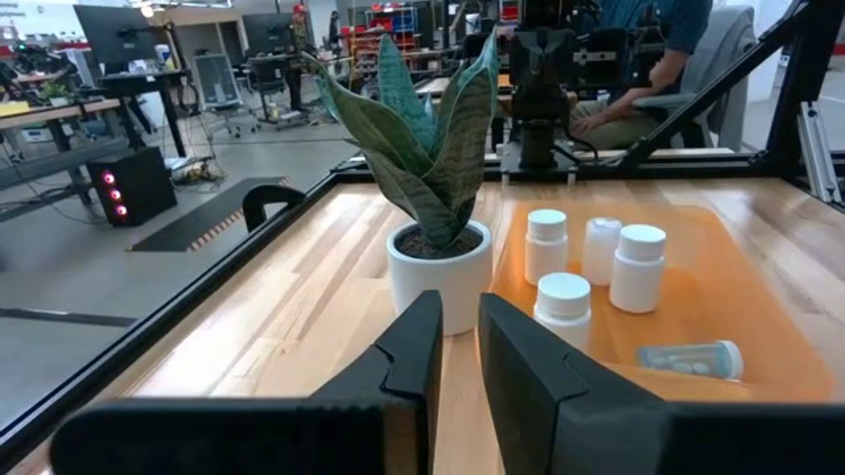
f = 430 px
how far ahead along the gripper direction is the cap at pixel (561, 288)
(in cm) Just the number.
17.1
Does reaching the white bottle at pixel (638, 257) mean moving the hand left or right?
right
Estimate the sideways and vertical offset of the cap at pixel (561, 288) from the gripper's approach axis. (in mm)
83 right, 76 down
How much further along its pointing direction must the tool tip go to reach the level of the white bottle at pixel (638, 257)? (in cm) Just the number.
23.1
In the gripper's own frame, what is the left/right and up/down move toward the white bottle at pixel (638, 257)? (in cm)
16.5 right, 7.8 down
